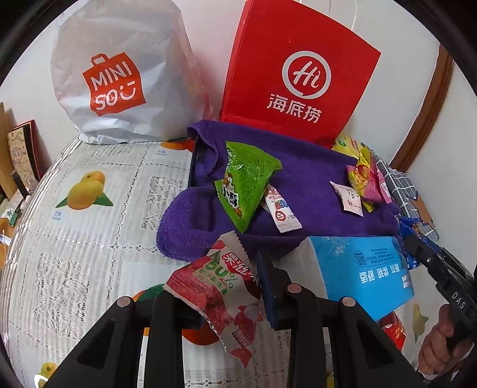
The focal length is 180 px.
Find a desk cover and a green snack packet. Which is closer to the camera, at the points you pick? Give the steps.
Desk cover: at (89, 239), depth ≈ 14.0 cm
Green snack packet: at (247, 181), depth ≈ 17.0 cm
Depths: 14.0 < 17.0
Answer: desk cover
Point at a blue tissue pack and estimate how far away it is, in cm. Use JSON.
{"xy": [363, 268], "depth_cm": 11.8}
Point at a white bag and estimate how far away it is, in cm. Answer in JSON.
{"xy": [119, 74], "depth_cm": 15.3}
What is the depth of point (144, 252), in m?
0.150
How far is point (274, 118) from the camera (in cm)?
27.5
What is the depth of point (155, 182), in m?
0.206
